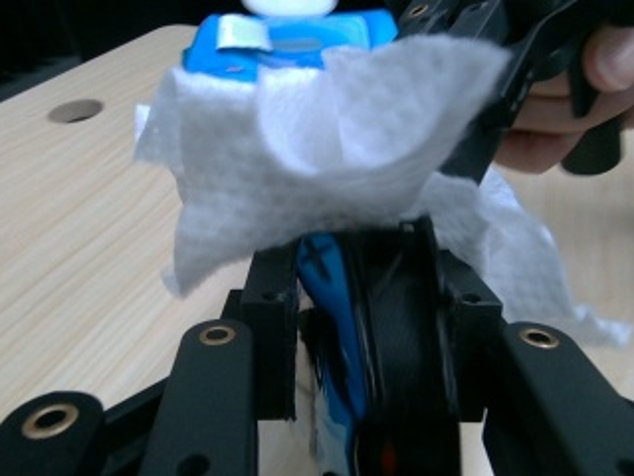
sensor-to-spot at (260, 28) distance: 13.8 inches.
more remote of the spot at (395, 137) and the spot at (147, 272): The spot at (147, 272).
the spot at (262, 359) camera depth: 3.0 inches.
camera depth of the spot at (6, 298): 9.4 inches.
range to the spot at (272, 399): 3.1 inches.
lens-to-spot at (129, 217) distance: 11.4 inches.
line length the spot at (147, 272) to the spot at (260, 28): 8.7 inches.
